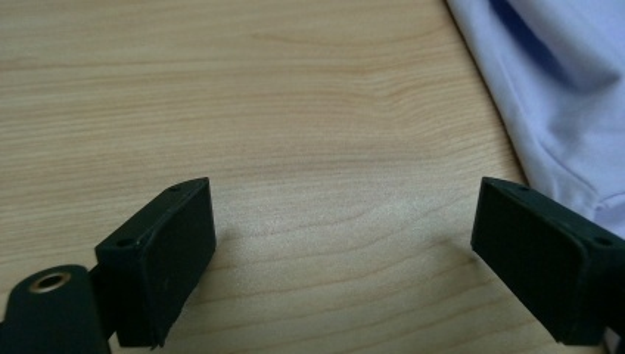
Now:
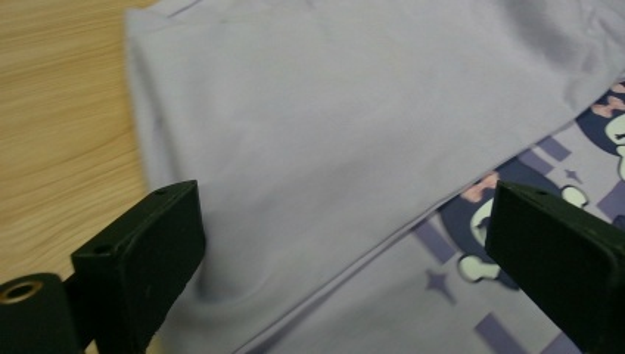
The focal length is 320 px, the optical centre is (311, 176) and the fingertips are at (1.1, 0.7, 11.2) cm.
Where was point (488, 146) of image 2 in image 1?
out of view
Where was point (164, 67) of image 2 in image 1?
out of view
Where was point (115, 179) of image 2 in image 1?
[442, 61]
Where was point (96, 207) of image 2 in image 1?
[431, 78]
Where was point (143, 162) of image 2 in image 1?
[477, 51]
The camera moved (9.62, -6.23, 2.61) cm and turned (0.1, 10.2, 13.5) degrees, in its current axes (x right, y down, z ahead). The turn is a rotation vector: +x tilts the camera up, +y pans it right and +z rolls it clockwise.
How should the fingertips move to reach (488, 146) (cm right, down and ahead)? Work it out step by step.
Same point in image 1: out of view, so can't triangulate
Estimated depth ~ 13.7 cm
Right of the camera = (x - centre x) * depth / focal length = (488 - 311) * 13.7 / 320 = 7.6 cm
Down from the camera = (y - centre y) * depth / focal length = (146 - 176) * 13.7 / 320 = -1.3 cm
From the fingertips = (right, down, depth) - fingertips = (7.6, -1.3, 13.7) - (1.1, 0.7, 11.2) = (6.5, -2.0, 2.5) cm
Would closing now pinch that exact spot? no
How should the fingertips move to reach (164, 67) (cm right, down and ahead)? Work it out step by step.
Same point in image 1: out of view, so can't triangulate
Estimated depth ~ 14.1 cm
Right of the camera = (x - centre x) * depth / focal length = (164 - 311) * 14.1 / 320 = -6.5 cm
Down from the camera = (y - centre y) * depth / focal length = (67 - 176) * 14.1 / 320 = -4.8 cm
From the fingertips = (right, down, depth) - fingertips = (-6.5, -4.8, 14.1) - (1.1, 0.7, 11.2) = (-7.6, -5.5, 2.9) cm
Would closing now pinch that exact spot? no
